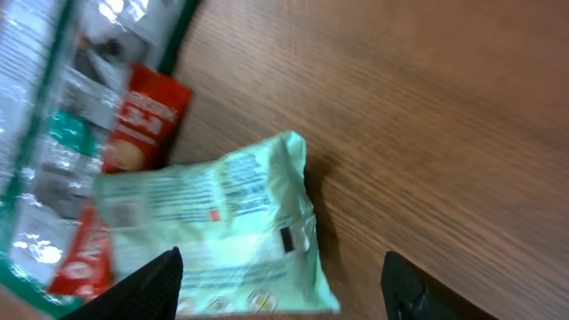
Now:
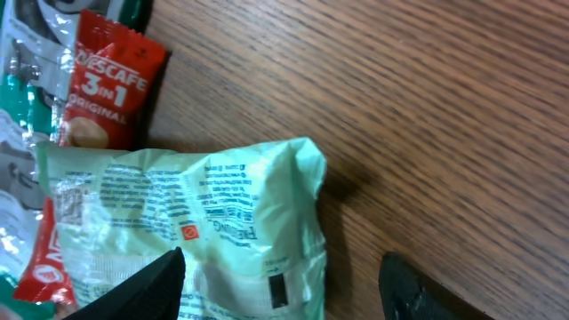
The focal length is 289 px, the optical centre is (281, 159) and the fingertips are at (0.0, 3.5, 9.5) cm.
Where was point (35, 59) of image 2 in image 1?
[87, 98]
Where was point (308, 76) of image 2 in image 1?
[295, 108]
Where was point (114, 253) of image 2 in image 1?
[161, 242]
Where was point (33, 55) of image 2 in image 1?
[86, 95]
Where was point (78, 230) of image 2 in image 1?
[130, 230]
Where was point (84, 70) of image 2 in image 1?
[127, 105]
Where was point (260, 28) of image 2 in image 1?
[261, 75]
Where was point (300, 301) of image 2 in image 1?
[302, 248]
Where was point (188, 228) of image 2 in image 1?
[212, 213]
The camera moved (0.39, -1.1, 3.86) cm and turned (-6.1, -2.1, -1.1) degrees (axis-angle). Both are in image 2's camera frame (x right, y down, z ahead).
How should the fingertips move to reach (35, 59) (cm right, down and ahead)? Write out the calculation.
Same point in image 1: (87, 98)
Lens distortion: small
Without the rotation = (87, 98) rotated by (6.1, 2.1, 1.1) degrees = (98, 63)
Shift in x = 98 − 35 = 63 px
Pixels from centre = 98 − 281 = -183 px
Depth = (focal length × move right − pixels from centre × move ahead) / shift = (289 × 0.39 − (-183) × 3.86) / 63 = (112.71 − (-706.38)) / 63 = 819.09 / 63 = 13.0 cm
Right of the camera ≈ -11.2 cm
Down from the camera ≈ -4.6 cm
Offset = (right, down, depth) − fingertips = (-11.2, -4.6, 13.0) − (0.0, 3.5, 9.5) = (-11.2, -8.1, 3.5) cm
Between the fingers? no
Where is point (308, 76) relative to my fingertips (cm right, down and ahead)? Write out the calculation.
Same point in image 1: (295, 108)
Lens distortion: small
Without the rotation = (295, 108) rotated by (6.1, 2.1, 1.1) degrees = (307, 76)
Shift in x = 307 − 308 = -1 px, too small to triangulate
Depth by eye ≈ 10.4 cm
Right of the camera = (x − centre x) × depth / focal length = (308 − 281) × 10.4 / 289 = 1.0 cm
Down from the camera = (y − centre y) × depth / focal length = (76 − 159) × 10.4 / 289 = -3.0 cm
Offset = (right, down, depth) − fingertips = (1.0, -3.0, 10.4) − (0.0, 3.5, 9.5) = (1.0, -6.5, 0.9) cm
Between the fingers? no
